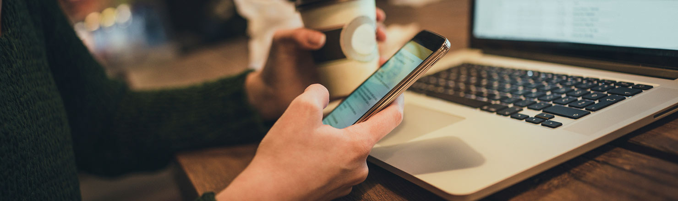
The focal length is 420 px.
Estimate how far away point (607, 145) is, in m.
0.296
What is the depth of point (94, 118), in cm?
48.3
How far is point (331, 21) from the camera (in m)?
0.381
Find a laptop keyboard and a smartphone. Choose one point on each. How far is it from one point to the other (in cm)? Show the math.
Laptop keyboard: pixel (525, 92), depth ~ 39.1 cm
Smartphone: pixel (389, 79), depth ~ 32.3 cm
Gap in the image plane ~ 13.4 cm
Depth gap = 39.1 - 32.3 = 6.8 cm
Total distance = sqrt(gap in the image plane**2 + depth gap**2) = sqrt(13.4**2 + 6.8**2) = 15.0 cm
